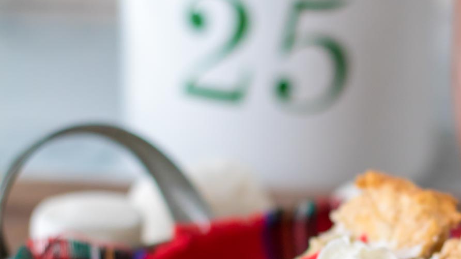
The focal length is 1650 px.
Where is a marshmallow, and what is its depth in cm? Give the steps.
Position in the image: (214, 188)
Endpoints: (138, 209), (259, 185)
Span in the image = √((259 - 138)² + (209 - 185)²) = 123 px
True span ≈ 4.7 cm
Distance from the camera = focal length · true span / span in the image = 1650 · 4.7 / 123 = 63.0 cm
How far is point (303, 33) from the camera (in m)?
0.694
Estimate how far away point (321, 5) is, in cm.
68.8
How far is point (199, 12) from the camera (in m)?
0.692
